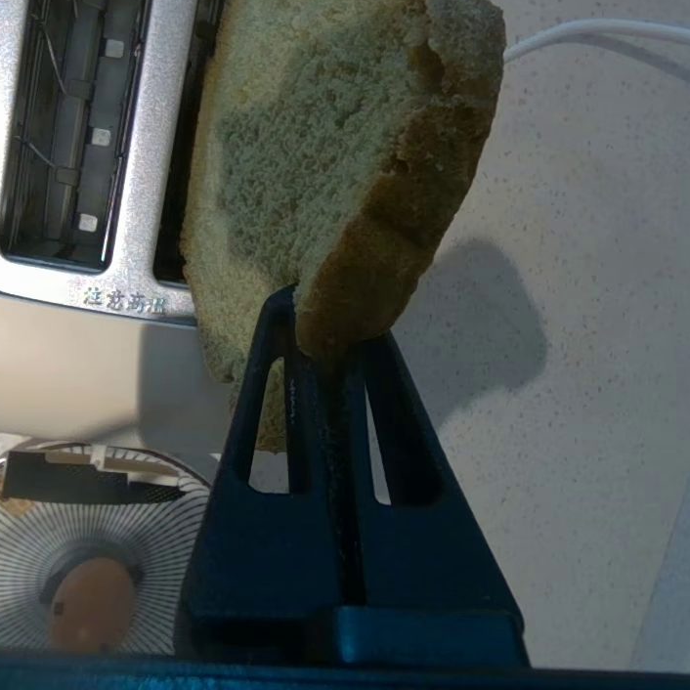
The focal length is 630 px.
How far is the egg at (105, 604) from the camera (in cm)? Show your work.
Physical size: about 4.3 cm
Endpoints: (52, 604), (135, 604)
Apparent size = 135 - 52 = 83 px
Depth = focal length * physical size / apparent size = 630 * 4.3 / 83 = 32.6 cm
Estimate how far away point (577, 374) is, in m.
0.42
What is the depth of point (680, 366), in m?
0.44
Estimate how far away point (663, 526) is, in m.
0.47
